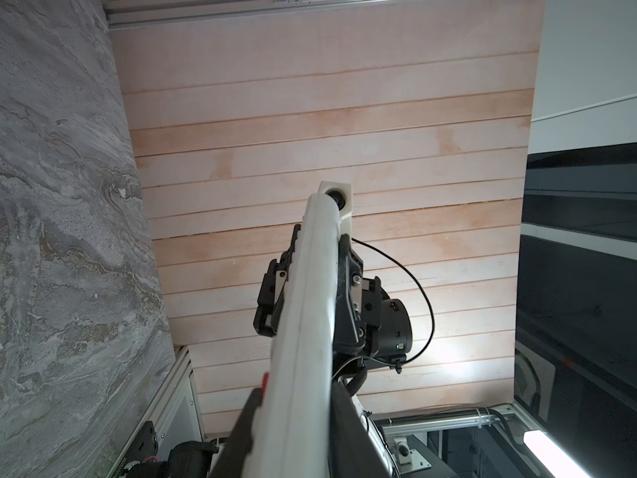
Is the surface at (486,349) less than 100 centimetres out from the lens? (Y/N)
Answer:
Y
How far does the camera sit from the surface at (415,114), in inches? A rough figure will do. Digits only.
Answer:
26
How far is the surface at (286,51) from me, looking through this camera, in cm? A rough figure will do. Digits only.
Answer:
60
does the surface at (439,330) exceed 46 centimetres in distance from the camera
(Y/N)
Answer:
Y
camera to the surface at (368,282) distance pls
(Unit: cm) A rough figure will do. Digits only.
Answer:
24
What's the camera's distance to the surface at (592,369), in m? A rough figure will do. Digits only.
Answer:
1.97
